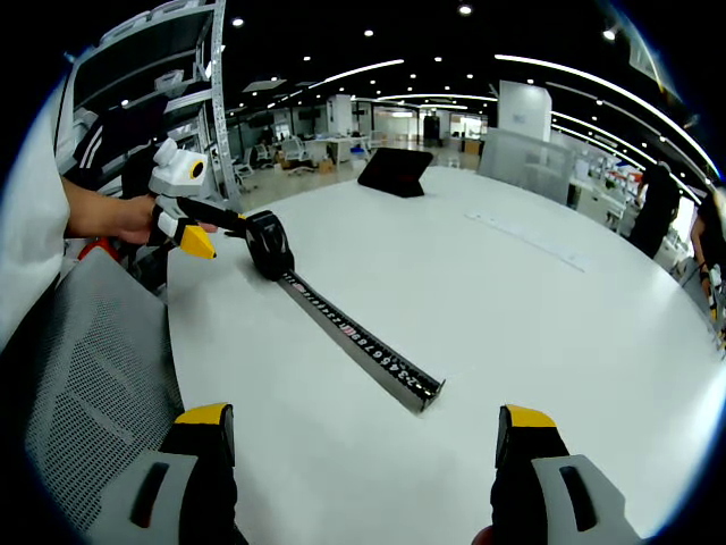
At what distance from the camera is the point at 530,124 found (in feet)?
10.399

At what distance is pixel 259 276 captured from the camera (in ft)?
1.048

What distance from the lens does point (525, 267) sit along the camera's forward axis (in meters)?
0.325

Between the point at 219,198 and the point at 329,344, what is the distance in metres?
1.117

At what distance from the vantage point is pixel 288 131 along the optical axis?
4.574m

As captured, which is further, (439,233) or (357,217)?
(357,217)

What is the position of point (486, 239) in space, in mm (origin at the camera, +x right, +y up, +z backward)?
(220, 90, -396)

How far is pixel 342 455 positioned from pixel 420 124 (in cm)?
636.3

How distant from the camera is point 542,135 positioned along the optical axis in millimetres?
3111

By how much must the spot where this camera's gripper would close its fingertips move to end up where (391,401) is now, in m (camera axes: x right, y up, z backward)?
(0.017, -0.029, -0.052)

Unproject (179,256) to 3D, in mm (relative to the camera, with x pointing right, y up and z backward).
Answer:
(-400, 69, -399)

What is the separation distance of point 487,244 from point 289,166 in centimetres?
456.7

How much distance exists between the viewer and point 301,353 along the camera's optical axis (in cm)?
21.7

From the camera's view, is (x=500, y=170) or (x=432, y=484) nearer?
(x=432, y=484)

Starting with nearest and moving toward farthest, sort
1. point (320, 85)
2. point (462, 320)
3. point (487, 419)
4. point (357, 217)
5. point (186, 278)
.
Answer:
point (487, 419) → point (462, 320) → point (186, 278) → point (357, 217) → point (320, 85)

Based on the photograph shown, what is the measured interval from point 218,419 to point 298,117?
20.539 ft

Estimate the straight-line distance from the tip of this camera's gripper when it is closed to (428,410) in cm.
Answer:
7.2

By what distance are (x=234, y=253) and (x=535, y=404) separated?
0.474 metres

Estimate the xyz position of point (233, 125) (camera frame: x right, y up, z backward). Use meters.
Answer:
(-2.972, 3.634, -3.841)

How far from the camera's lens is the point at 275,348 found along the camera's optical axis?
0.221 meters

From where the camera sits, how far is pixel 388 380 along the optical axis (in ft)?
0.620

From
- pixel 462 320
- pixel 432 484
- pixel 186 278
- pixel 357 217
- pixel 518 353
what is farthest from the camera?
pixel 357 217

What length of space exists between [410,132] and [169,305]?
20.126 ft

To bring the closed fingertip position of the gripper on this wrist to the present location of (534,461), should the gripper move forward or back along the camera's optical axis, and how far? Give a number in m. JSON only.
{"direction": "back", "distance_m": 0.070}

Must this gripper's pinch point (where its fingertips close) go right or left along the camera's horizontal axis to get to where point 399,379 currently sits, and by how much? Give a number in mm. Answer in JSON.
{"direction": "right", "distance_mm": 22}

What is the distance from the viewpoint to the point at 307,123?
4681 millimetres

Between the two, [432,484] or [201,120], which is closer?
[432,484]
